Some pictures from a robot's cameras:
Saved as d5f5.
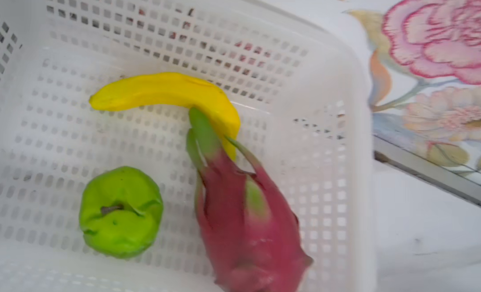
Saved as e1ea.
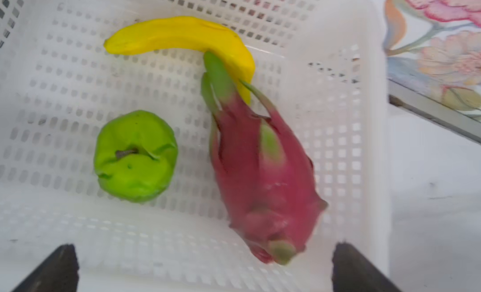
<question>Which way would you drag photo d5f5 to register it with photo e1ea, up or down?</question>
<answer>Up.</answer>
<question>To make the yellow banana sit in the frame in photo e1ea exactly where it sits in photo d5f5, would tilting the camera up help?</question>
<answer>Yes.</answer>
